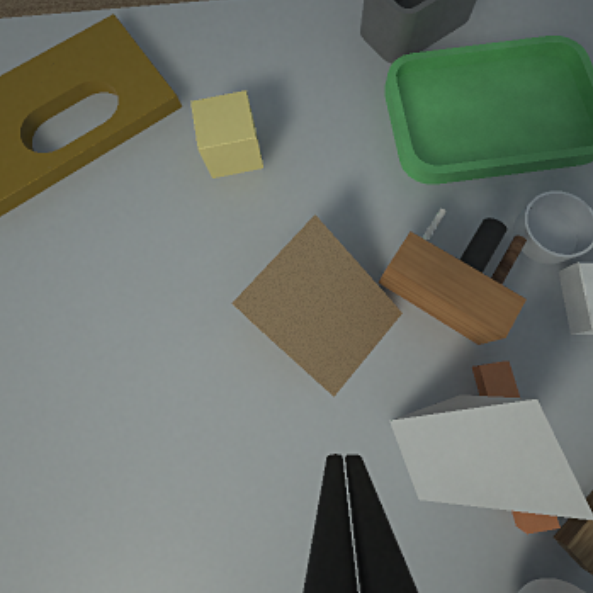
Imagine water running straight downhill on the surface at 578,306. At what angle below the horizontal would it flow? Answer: 89°
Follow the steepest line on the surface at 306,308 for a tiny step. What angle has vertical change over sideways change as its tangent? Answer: 32°
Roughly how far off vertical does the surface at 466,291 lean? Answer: 90°
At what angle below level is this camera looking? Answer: 77°
